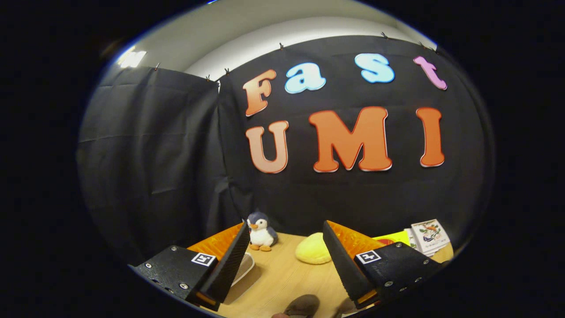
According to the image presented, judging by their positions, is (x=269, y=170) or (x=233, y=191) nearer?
(x=269, y=170)

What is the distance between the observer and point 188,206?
0.767m

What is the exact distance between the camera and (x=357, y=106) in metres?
0.515

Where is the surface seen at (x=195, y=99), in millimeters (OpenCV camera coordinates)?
(-735, -611, 888)

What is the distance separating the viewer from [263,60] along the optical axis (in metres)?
0.720

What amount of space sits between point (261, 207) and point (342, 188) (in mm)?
589

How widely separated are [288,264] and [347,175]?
19.97 inches

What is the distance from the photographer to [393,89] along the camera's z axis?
0.400 meters

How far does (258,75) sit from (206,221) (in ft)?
4.000

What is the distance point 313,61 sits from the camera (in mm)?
557

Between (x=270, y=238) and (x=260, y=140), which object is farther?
(x=260, y=140)

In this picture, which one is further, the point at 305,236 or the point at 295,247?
the point at 305,236

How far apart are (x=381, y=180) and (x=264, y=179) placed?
65.2 cm

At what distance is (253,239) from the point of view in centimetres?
57.5

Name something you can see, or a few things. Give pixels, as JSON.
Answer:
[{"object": "bench", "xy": [282, 278]}]

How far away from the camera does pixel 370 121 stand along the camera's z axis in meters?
0.500

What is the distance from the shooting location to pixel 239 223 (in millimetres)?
1000

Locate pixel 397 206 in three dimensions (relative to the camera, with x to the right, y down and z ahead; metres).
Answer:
(0.501, 0.214, 0.485)
